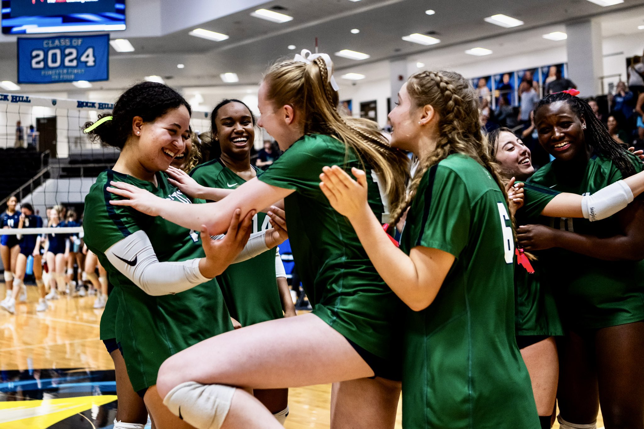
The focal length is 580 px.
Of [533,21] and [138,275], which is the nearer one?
[138,275]

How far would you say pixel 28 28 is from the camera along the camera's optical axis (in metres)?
10.7

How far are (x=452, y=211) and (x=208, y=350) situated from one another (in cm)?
73

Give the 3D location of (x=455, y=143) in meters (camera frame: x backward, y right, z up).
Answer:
(-1.67, 0.38, 0.20)

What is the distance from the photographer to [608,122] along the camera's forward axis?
9.78 metres

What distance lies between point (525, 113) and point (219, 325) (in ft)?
38.8

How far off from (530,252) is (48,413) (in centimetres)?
334

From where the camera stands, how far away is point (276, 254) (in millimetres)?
2910

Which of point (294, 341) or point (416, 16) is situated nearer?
point (294, 341)

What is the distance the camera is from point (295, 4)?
12.9 metres

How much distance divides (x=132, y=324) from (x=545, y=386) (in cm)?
157

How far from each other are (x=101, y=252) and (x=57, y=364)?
414 centimetres

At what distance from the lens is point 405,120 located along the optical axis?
1.73 m

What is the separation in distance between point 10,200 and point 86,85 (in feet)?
36.0

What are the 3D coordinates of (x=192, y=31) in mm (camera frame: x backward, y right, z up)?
(-14883, -3307, 4682)

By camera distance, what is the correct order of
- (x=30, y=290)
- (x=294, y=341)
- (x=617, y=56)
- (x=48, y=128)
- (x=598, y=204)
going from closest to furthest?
(x=294, y=341) → (x=598, y=204) → (x=30, y=290) → (x=617, y=56) → (x=48, y=128)

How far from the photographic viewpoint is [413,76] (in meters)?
1.76

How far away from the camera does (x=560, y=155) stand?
243cm

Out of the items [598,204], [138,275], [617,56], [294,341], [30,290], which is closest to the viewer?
[294,341]

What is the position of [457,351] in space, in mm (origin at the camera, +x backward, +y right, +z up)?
(-1526, 355, -359)

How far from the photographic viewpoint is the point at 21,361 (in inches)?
223

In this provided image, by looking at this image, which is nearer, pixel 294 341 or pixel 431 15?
pixel 294 341

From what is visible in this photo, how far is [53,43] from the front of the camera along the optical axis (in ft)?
34.7
